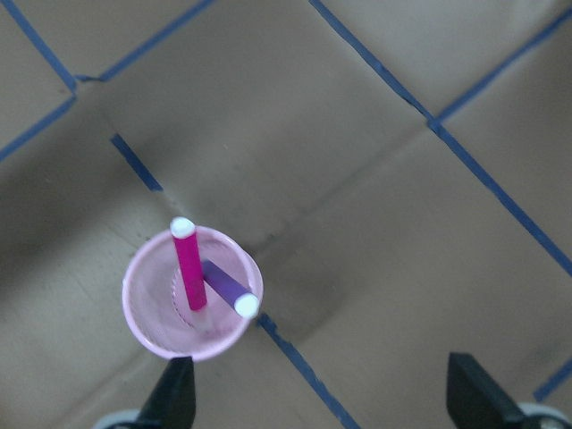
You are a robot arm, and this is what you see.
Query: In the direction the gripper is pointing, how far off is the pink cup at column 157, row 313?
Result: 14.6 centimeters in the pointing direction.
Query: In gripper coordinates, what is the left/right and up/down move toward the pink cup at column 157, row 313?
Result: It's 10.9 centimeters left and 2.8 centimeters down in the gripper's frame.
